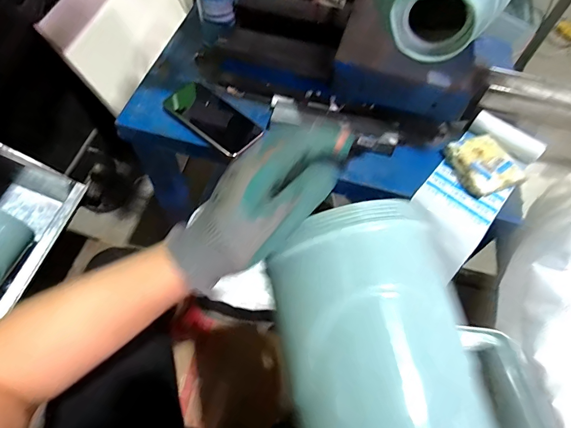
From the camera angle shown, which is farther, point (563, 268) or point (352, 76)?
point (352, 76)

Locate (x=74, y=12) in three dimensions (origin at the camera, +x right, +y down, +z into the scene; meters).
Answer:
(-0.549, -0.526, 0.986)

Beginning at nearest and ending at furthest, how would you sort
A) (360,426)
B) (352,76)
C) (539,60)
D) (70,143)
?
1. (360,426)
2. (352,76)
3. (70,143)
4. (539,60)

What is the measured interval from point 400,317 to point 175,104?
50.5 centimetres

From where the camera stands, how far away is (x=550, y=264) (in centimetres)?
38.9

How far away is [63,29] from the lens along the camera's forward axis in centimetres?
95.6

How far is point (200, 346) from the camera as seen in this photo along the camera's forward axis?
95.5cm

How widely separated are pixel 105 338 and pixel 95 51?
1010 millimetres

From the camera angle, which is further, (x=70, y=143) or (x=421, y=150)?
(x=70, y=143)

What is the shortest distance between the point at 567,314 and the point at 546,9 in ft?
4.139

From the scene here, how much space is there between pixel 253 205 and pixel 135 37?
1162 millimetres

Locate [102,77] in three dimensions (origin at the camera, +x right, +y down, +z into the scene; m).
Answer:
(-0.538, -0.402, 1.115)

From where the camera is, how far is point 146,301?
309mm

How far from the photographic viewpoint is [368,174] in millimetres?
593

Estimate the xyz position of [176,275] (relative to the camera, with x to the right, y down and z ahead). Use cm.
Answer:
(-8.7, 4.9, 30.4)

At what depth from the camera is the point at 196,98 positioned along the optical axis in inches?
25.00

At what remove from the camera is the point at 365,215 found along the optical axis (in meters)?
0.310

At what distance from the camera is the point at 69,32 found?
38.36 inches

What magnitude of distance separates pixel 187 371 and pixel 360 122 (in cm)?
71.5

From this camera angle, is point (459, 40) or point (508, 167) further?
point (508, 167)

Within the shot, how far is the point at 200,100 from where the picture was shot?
25.02 inches

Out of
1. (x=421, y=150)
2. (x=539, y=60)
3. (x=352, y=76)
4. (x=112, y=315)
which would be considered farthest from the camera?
(x=539, y=60)

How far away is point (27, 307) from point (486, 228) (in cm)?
55.9
